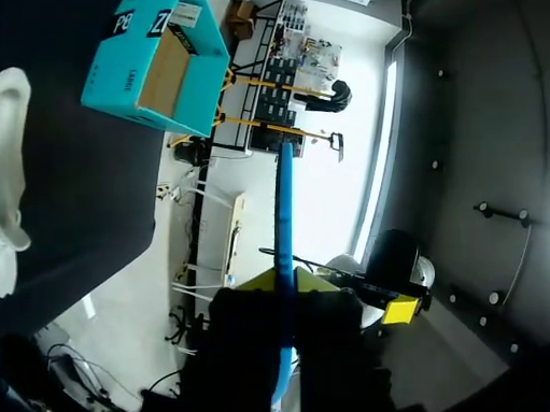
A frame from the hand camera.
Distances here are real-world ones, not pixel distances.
Distance of the spot at x=432, y=34 relative to the spot at x=348, y=218? They're about 334 cm apart.
Distance of the spot at x=115, y=216 relative to the spot at x=225, y=197? They're about 273 cm apart.
Distance of the spot at x=342, y=113 relative to the spot at x=159, y=264? They're about 312 cm apart.
Compare the depth of the spot at x=159, y=264 and the spot at x=348, y=218; which is closer to the camera? The spot at x=159, y=264 is in front.
I need to know: is the spot at x=432, y=34 nearer the camera than the spot at x=115, y=216 is? Nope
What's the distance from my viewpoint to the spot at x=391, y=179? The depth is 282 cm.
In this picture, how far from the camera is the spot at x=225, y=197? About 319 cm.
